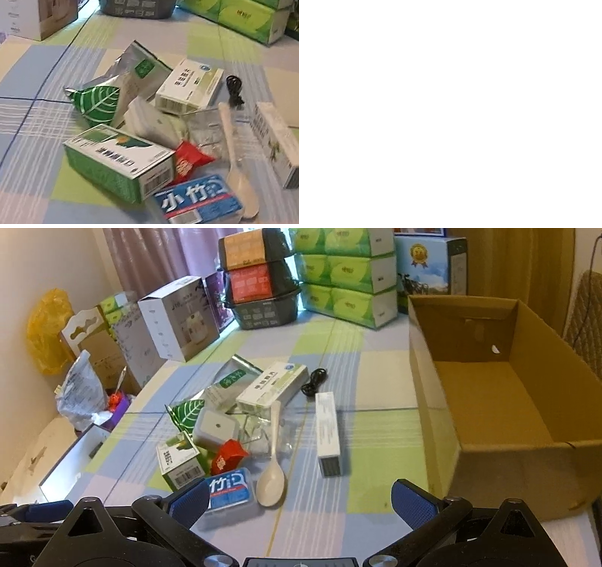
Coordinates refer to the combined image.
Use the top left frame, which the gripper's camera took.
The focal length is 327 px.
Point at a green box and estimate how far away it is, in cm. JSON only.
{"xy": [119, 162], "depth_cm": 30.3}
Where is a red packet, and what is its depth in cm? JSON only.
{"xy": [191, 160], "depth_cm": 33.8}
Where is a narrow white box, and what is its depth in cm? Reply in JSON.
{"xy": [282, 142], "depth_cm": 36.0}
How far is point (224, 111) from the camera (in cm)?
39.3
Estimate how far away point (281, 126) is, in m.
0.383
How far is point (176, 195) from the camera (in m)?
0.306
